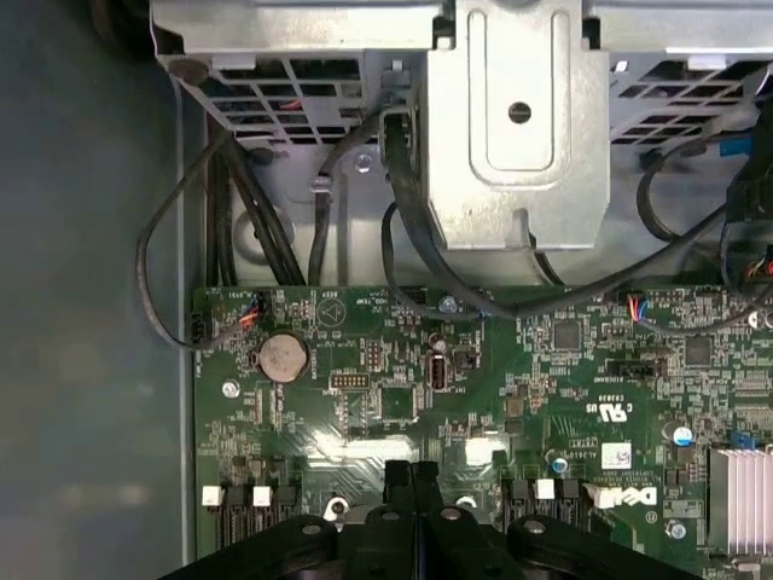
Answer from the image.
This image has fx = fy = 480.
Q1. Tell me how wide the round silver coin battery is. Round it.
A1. 2 cm

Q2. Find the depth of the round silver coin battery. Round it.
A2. 20 cm

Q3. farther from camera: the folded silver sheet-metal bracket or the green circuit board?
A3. the green circuit board

